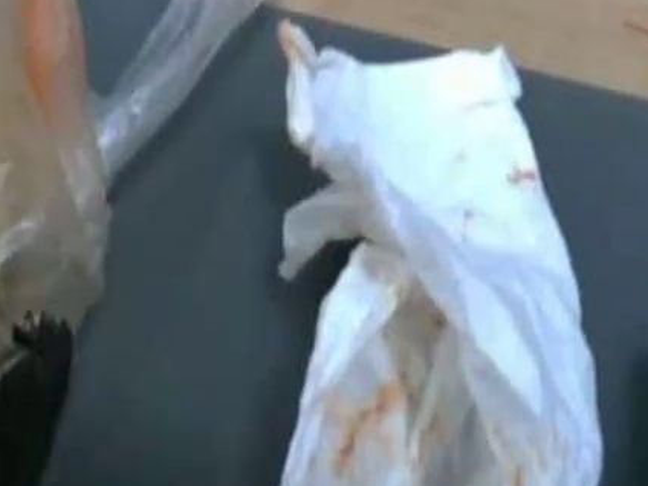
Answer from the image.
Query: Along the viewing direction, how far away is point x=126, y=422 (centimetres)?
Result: 11.0 centimetres
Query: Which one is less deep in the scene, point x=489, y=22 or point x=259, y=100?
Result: Point x=259, y=100
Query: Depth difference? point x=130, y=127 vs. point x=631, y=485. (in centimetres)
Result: 2.3 centimetres
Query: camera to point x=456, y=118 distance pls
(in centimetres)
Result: 12.2 centimetres
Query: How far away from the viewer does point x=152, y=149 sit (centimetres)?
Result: 13.8 centimetres
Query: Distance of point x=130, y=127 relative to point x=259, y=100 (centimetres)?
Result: 2.6 centimetres
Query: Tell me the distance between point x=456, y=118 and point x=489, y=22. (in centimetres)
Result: 5.6 centimetres
